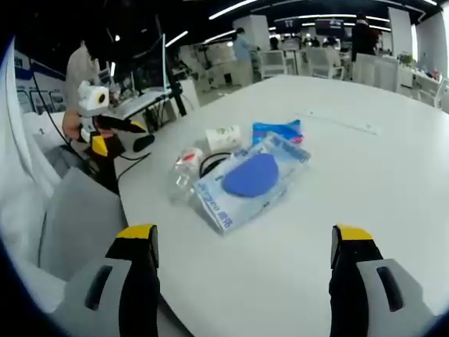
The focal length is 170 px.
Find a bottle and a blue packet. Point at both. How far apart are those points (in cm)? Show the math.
Bottle: at (183, 173), depth ≈ 30.5 cm
Blue packet: at (290, 130), depth ≈ 41.1 cm
Difference across the image ≈ 25.5 cm
Depth difference = 41.1 - 30.5 = 10.6 cm
Straight-line distance = √(difference across the image² + depth difference²) = √(25.5² + 10.6²) = 27.6 cm
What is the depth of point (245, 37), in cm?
297.8
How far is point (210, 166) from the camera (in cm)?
36.2
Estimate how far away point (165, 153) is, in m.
0.48
